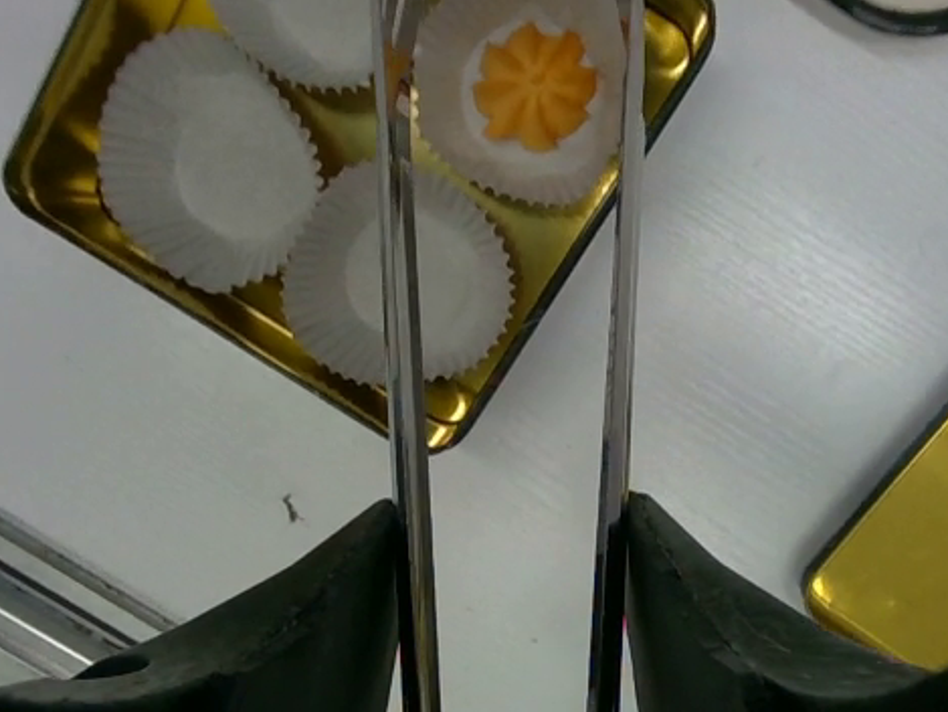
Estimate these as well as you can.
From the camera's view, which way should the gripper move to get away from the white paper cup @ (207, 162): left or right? right
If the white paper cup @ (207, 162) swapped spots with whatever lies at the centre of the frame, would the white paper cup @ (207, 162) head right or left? right
